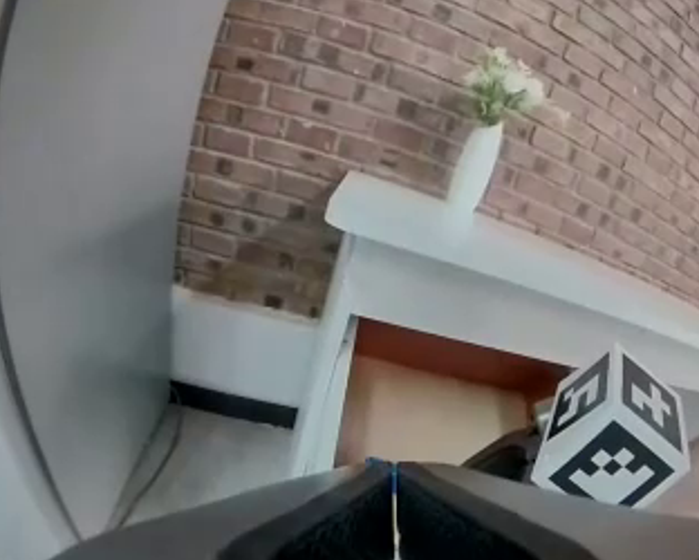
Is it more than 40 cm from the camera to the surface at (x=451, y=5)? yes
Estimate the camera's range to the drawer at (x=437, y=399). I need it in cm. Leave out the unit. 40.8
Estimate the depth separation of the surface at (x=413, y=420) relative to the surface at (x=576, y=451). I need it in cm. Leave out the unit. 24.0
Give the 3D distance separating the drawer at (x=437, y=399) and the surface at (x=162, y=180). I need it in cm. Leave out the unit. 62.1
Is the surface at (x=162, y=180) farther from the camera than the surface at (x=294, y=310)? no
